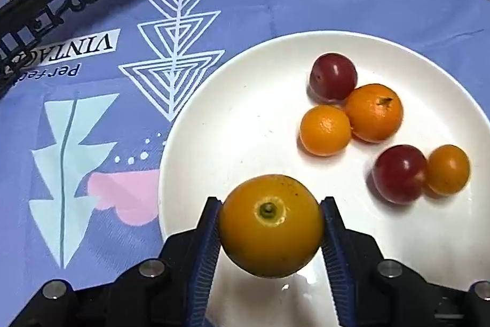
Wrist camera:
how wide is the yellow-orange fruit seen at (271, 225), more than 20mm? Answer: Yes.
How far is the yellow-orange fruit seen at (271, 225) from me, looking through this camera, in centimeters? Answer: Estimated at 9cm.
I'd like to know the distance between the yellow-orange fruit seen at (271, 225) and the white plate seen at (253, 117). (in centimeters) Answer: Approximately 17cm.
